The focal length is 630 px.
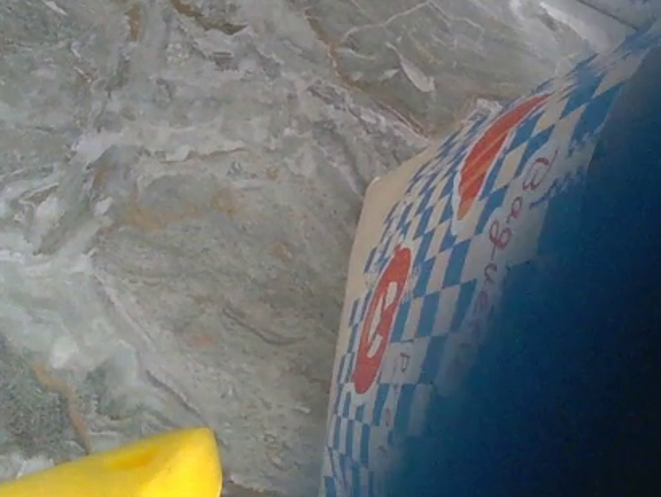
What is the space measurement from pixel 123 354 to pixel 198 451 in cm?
26.0

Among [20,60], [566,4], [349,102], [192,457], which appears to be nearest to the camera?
[192,457]

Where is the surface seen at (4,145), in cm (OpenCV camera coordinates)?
(-16.3, -5.2, 33.3)

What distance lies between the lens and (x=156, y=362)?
13.23 inches

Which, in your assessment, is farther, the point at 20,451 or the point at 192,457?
the point at 20,451

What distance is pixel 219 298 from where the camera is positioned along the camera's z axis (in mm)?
351

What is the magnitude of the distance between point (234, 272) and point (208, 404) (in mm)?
70

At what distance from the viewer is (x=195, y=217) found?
354mm

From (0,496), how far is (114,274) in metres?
0.273

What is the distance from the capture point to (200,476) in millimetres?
90

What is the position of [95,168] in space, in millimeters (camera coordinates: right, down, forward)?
(-122, -43, 344)

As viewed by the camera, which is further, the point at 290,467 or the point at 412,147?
the point at 412,147

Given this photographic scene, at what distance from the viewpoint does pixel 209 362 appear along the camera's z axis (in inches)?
13.52

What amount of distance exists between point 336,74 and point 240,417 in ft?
0.692

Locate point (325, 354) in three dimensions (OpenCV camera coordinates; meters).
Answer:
(-0.002, 0.060, 0.362)

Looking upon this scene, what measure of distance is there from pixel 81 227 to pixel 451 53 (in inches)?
10.17

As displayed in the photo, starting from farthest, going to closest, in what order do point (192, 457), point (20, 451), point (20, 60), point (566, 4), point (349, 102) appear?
point (566, 4) → point (349, 102) → point (20, 60) → point (20, 451) → point (192, 457)

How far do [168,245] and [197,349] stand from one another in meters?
0.057

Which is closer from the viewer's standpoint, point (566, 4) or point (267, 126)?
point (267, 126)

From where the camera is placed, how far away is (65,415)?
32.0 cm

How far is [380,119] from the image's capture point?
0.399 meters

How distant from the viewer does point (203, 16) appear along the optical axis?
1.233 feet

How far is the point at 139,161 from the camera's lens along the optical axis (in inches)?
13.82
